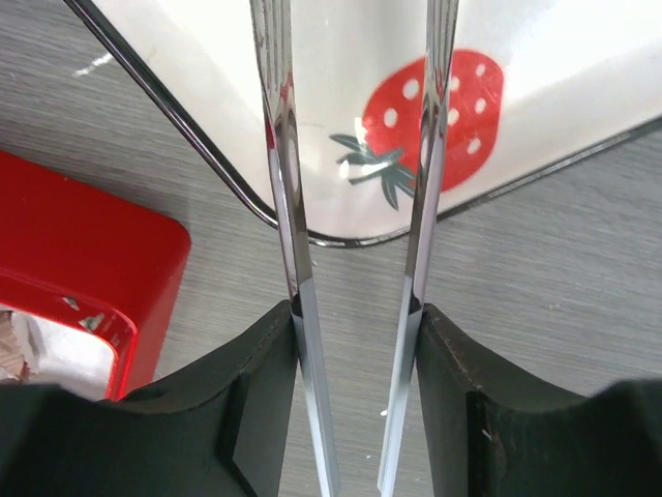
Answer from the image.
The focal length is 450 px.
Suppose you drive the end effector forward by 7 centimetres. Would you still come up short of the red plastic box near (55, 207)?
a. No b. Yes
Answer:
a
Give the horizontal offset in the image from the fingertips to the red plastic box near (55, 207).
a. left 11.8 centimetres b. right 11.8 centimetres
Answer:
a
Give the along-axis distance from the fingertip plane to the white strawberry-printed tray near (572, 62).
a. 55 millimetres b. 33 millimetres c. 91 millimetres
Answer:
a
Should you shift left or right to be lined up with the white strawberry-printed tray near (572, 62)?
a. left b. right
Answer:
b
